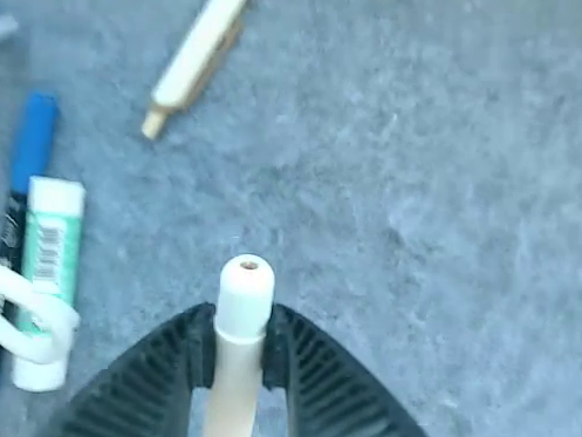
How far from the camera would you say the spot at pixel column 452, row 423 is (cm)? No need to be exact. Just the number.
20
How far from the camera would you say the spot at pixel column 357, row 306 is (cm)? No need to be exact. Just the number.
21
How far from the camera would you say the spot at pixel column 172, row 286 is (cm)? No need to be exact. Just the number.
22
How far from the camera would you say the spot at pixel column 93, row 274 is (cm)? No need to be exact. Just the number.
22
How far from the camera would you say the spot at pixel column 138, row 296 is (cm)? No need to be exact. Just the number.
22
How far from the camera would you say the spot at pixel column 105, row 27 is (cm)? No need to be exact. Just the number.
22
